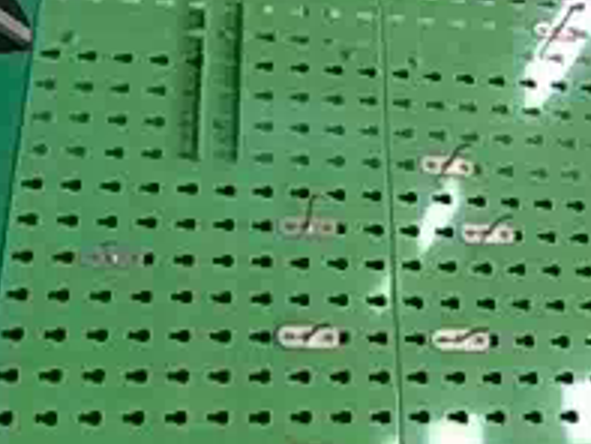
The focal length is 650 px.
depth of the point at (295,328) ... 82.3 cm.
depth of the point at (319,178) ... 90.5 cm.
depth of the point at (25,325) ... 79.8 cm.
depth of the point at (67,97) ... 92.1 cm.
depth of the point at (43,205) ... 85.8 cm.
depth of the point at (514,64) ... 101.4 cm.
